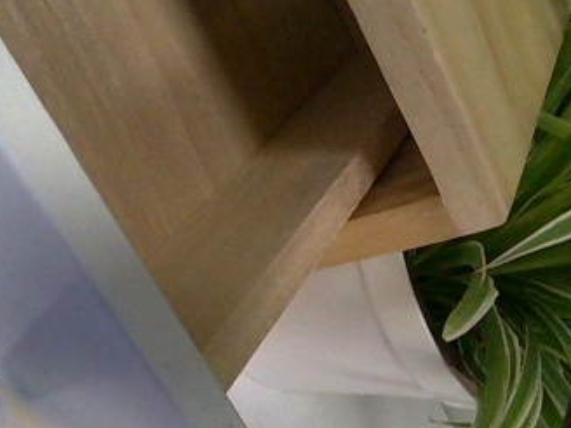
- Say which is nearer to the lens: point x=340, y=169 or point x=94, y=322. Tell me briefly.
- Point x=94, y=322, I think.
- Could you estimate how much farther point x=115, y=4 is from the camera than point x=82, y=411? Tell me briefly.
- Around 10.2 cm, I think.
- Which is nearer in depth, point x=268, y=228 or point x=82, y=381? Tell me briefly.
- That would be point x=82, y=381.
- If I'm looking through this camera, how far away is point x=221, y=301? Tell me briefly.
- About 13.2 cm.
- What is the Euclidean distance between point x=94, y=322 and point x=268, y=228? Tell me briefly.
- Close to 7.8 cm.
